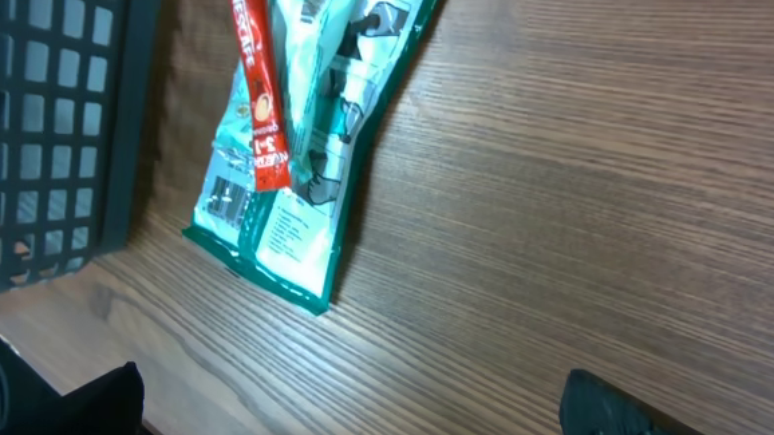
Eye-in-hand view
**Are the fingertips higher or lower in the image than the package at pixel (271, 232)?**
lower

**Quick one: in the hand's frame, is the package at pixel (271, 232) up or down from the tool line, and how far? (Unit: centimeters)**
5.9 centimeters down

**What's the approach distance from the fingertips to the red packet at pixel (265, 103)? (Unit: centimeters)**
19.6 centimeters

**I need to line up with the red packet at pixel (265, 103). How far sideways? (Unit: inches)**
2.1 inches left

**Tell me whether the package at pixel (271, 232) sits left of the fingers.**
yes

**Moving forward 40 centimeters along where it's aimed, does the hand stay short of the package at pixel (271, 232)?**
no

